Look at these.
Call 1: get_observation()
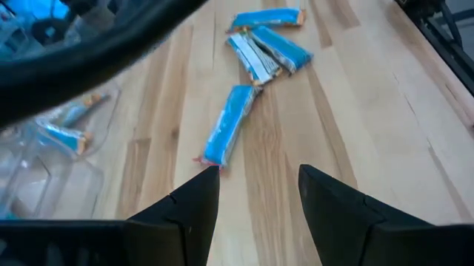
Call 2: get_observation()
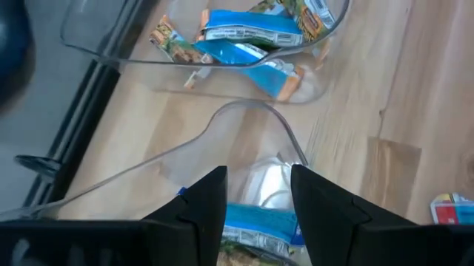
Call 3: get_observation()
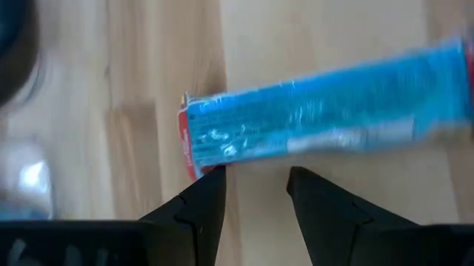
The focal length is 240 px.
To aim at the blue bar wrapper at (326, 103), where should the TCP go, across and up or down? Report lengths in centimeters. right by 2 cm, up by 4 cm
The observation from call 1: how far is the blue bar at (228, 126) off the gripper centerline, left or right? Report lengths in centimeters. left by 2 cm
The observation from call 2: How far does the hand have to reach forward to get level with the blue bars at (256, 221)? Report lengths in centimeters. ~7 cm
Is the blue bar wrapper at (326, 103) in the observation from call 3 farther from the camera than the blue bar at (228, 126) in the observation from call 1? no
